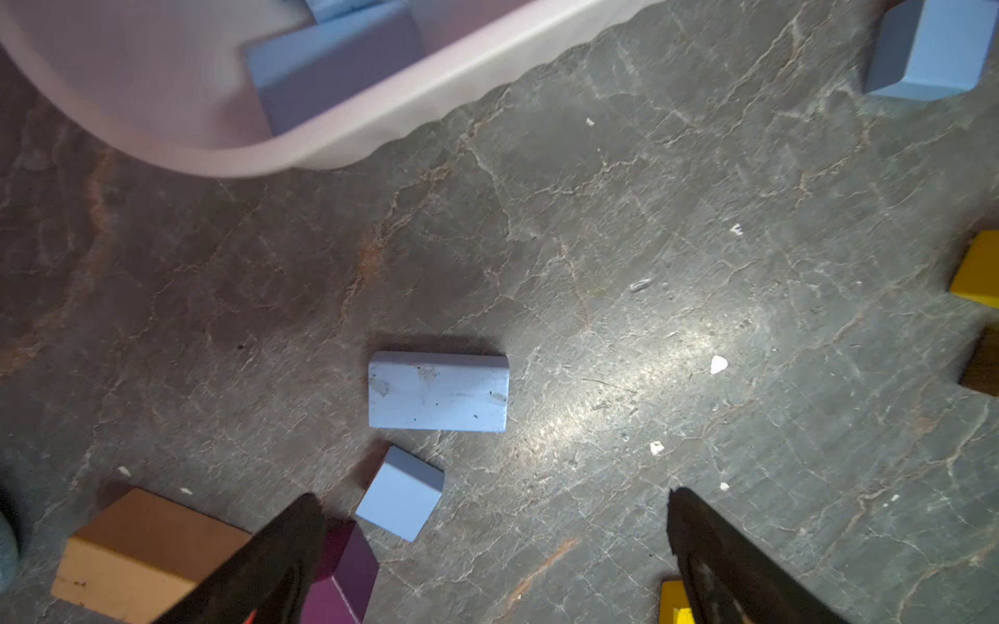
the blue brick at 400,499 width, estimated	3 centimeters
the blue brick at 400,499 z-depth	16 centimeters
